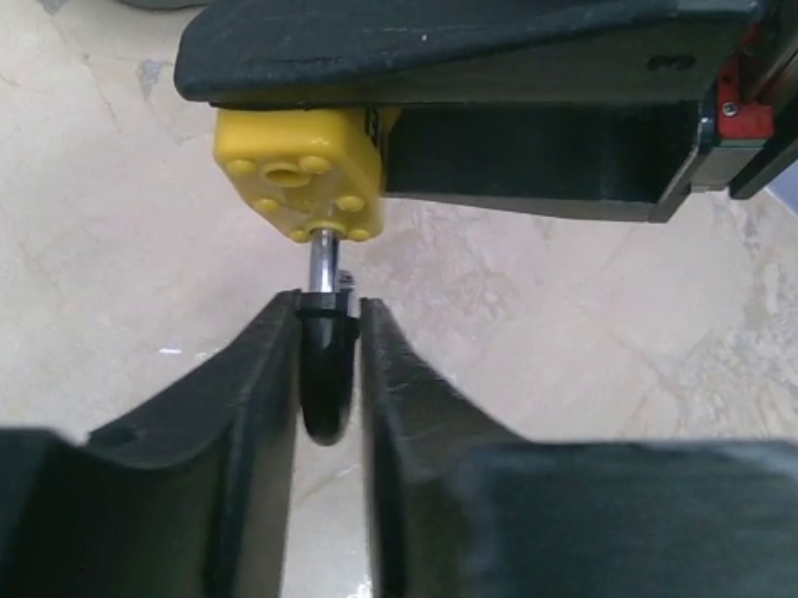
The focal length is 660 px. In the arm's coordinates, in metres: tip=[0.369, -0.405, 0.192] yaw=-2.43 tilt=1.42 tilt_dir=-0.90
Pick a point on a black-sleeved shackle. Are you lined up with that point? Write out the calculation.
Black-sleeved shackle: pixel (323, 367)
Where the gripper would land if it went straight down: (330, 318)
Offset right in the image ≈ -0.007 m
Offset up in the image ≈ -0.020 m
Image right, in the arm's axes = (cos(yaw), sin(yaw)) = (cos(-2.43), sin(-2.43)) = (-0.757, -0.653)
Image up, in the arm's axes = (-sin(yaw), cos(yaw)) = (0.653, -0.757)
Move = offset right × image right + offset up × image up = -0.007 × (-0.757, -0.653) + (-0.020) × (0.653, -0.757) = (-0.008, 0.020) m
Goal = tip + move = (0.369, -0.405) + (-0.008, 0.020) = (0.361, -0.385) m
Distance to move = √((-0.008)² + 0.020²) = 0.022 m
Lined up (within 0.02 m)? 0.022 ≥ 0.02, so no
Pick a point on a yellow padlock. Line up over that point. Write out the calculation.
Yellow padlock: pixel (299, 175)
Where the gripper would land if it went straight down: (330, 318)
Offset right in the image ≈ -0.018 m
Offset up in the image ≈ 0.005 m
Image right, in the arm's axes = (cos(yaw), sin(yaw)) = (cos(-2.43), sin(-2.43)) = (-0.757, -0.653)
Image up, in the arm's axes = (-sin(yaw), cos(yaw)) = (0.653, -0.757)
Move = offset right × image right + offset up × image up = -0.018 × (-0.757, -0.653) + 0.005 × (0.653, -0.757) = (0.017, 0.008) m
Goal = tip + move = (0.369, -0.405) + (0.017, 0.008) = (0.386, -0.397) m
Distance to move = √(0.017² + 0.008²) = 0.019 m
Already lined up (within 0.02 m)? 0.019 < 0.02, so yes
